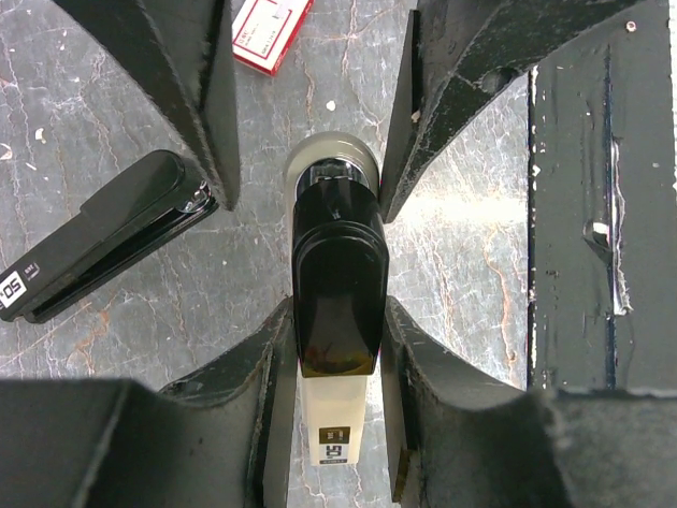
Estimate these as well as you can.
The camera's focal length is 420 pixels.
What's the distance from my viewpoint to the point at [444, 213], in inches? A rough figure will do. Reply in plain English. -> Measured from the camera, the point at [444, 213] is 12 inches away.
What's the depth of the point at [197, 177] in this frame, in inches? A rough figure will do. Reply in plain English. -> Measured from the camera, the point at [197, 177] is 10 inches away.
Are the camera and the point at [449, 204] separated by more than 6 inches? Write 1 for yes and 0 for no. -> 1
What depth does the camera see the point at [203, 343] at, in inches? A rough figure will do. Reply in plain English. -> The depth of the point at [203, 343] is 11 inches.
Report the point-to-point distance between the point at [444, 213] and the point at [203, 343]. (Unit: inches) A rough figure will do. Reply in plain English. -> The estimated distance from the point at [203, 343] to the point at [444, 213] is 8 inches.
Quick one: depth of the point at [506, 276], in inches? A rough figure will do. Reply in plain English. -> From where the picture was taken, the point at [506, 276] is about 12 inches away.
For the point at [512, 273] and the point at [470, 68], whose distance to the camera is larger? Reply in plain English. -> Of the pair the point at [512, 273] and the point at [470, 68], the one farther out is the point at [512, 273].
